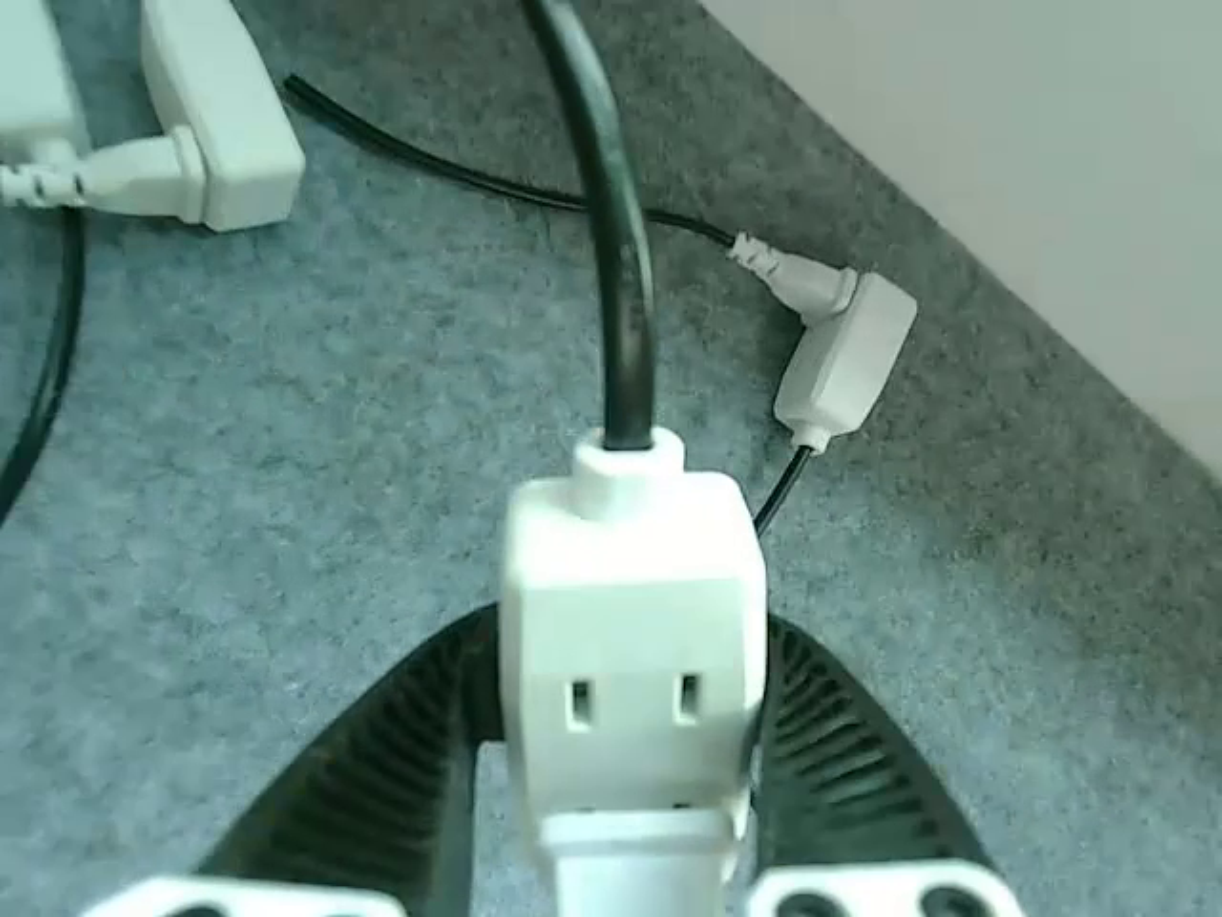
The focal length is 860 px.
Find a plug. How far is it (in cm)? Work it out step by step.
Location: (846, 354)
Edges: (800, 446), (885, 277)
Apparent span = sqrt((885 - 800)^2 + (446 - 277)^2) = 189 px
Real span ≈ 5.7 cm
Depth = focal length * real span / apparent span = 860 * 5.7 / 189 = 25.9 cm
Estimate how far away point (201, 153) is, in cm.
18.8
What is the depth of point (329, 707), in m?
0.21
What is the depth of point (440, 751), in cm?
9.1
